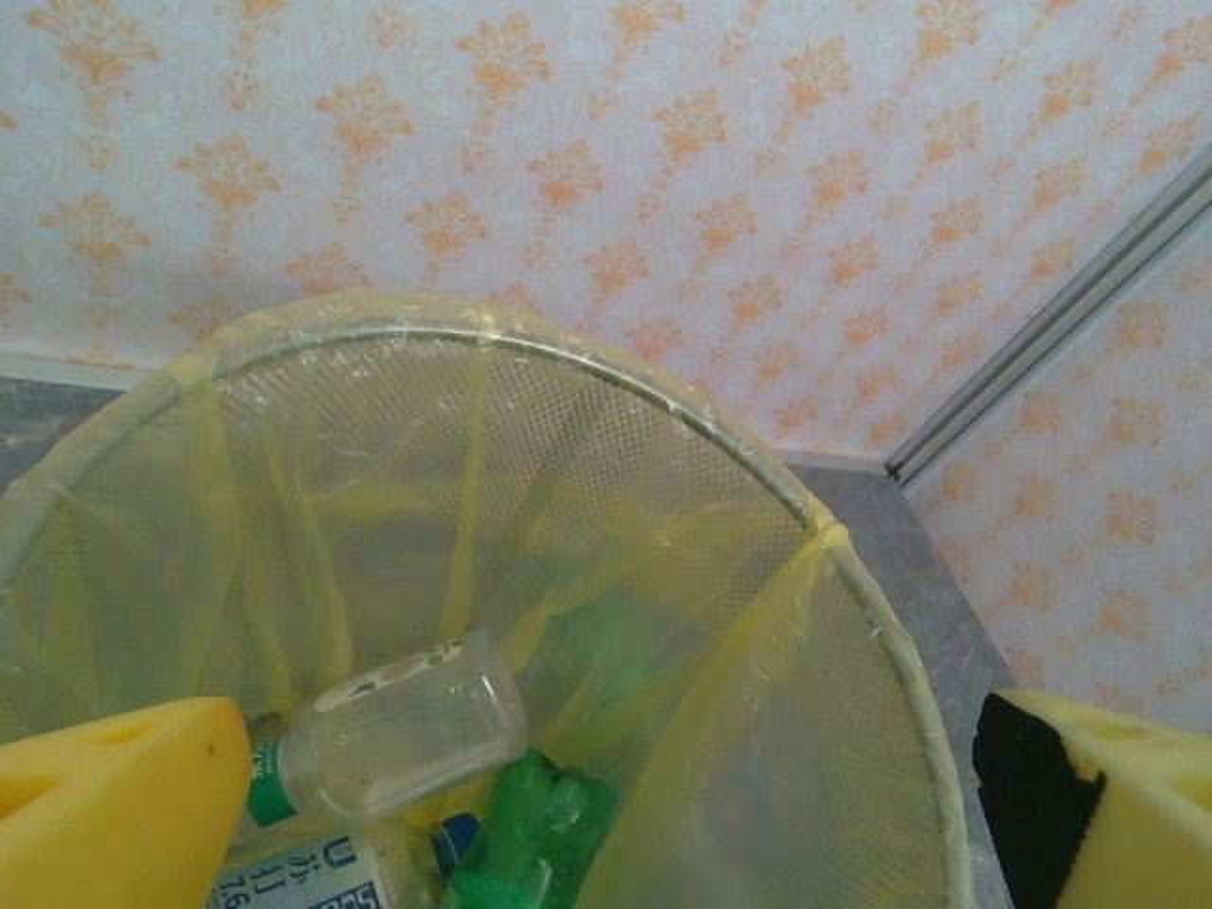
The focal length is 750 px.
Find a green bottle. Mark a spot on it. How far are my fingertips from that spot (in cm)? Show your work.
Where the fingertips would meet: pixel (606, 731), depth ≈ 9.4 cm
Green bottle: pixel (550, 815), depth ≈ 35.1 cm
Forward = object depth - fingertip depth = 35.1 - 9.4 = 25.7 cm
Right of the fingertips ≈ -2.3 cm
Down from the fingertips ≈ 13.5 cm
Distance = √(forward² + right² + down²) = √(25.7² + (-2.3)² + 13.5²) = 29.1 cm
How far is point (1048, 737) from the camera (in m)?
0.078
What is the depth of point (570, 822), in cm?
35.0
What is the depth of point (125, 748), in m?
0.076
